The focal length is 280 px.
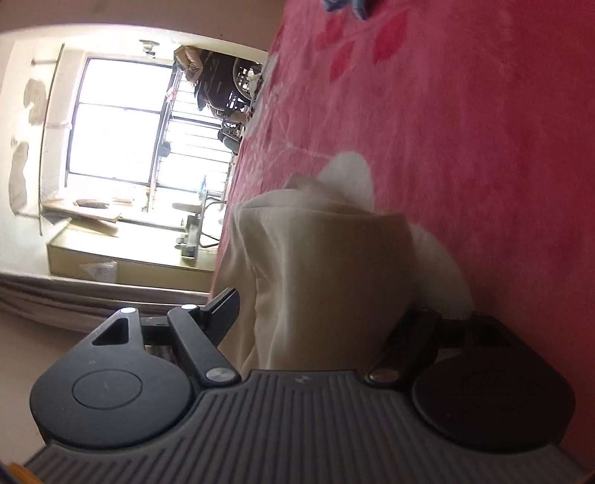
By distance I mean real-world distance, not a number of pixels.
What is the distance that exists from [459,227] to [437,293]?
0.029 metres

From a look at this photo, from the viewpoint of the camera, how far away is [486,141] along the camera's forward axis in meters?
0.094

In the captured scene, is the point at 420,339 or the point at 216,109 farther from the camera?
the point at 216,109

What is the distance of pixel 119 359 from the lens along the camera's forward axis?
0.054m

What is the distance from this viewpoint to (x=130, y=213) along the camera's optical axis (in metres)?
2.398

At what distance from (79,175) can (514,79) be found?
3709 millimetres

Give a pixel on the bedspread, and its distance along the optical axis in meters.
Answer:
[483,148], 0.096 meters

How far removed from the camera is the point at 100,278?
1.573 m

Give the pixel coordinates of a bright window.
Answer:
[112, 119]

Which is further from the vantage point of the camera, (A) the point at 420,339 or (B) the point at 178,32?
(B) the point at 178,32

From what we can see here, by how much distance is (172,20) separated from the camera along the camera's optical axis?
1.057 m

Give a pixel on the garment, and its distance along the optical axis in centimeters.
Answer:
(327,253), 10.2 centimeters

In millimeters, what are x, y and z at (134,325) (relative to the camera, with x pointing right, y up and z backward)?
(-53, -30, -72)

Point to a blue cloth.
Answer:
(357, 7)

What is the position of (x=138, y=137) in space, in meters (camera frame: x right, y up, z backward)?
(-1.894, 1.070, -2.680)

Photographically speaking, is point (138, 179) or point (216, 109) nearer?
point (216, 109)

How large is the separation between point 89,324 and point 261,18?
201.1 centimetres

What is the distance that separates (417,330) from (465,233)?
0.165 ft

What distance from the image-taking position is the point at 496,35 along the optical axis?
0.083 metres

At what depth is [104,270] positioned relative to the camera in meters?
1.603

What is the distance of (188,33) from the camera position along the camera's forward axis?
1124 millimetres
